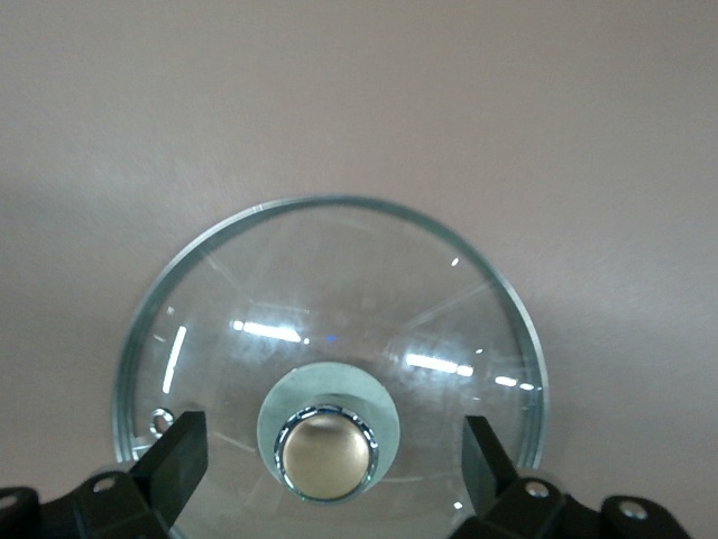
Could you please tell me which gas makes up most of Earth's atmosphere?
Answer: Nitrogen
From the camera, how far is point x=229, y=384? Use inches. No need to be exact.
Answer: Approx. 9 inches.
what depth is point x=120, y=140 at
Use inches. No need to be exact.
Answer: Approx. 9 inches.
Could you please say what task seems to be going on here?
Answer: Possibly reaching for a lid
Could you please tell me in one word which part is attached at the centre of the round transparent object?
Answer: Knob
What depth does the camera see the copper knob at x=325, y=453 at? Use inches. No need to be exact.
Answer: Approx. 7 inches.
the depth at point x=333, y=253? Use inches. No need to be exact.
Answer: Approx. 10 inches.
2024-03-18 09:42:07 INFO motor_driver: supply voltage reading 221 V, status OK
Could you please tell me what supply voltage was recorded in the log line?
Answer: The recorded supply voltage was 221 V.
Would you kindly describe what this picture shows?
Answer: A round, transparent lid with a shiny metallic knob lies on a plain beige-grey surface, with two black gripper fingers at the lower edge of the view.
